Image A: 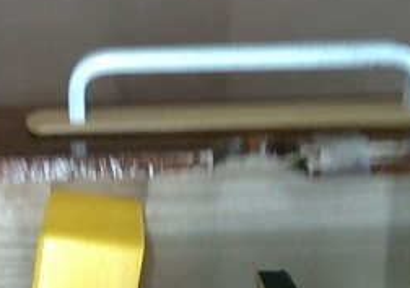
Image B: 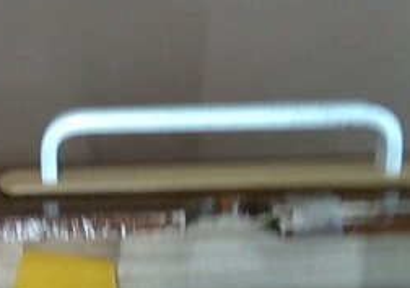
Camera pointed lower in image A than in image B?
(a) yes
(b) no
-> a
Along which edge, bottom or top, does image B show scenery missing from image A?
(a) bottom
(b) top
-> b
